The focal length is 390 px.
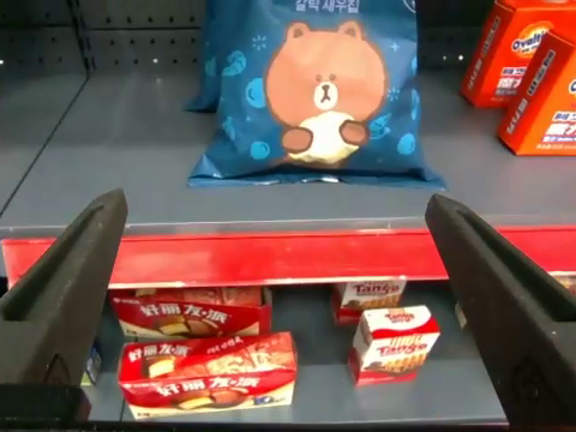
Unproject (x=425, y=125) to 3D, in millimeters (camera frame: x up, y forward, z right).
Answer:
(94, 420, 140)

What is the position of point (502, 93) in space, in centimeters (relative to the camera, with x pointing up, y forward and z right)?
(13.3, 44.5, 22.9)

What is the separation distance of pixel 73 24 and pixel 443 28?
447 millimetres

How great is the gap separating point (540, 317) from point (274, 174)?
10.15 inches

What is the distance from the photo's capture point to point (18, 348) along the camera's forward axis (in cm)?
6.5

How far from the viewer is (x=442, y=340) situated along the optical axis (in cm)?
70.4

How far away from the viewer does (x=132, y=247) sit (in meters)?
0.278

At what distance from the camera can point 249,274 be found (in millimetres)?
297

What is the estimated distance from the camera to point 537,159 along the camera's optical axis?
38.2 centimetres

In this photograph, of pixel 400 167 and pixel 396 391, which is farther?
pixel 396 391

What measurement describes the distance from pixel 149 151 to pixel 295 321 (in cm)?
44.2

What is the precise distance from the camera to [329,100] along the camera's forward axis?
0.282m

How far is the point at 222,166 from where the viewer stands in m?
0.313

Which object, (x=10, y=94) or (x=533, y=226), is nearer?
(x=533, y=226)

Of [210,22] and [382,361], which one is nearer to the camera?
[210,22]

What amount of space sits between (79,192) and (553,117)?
0.405 metres

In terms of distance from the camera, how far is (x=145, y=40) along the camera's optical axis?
455 mm
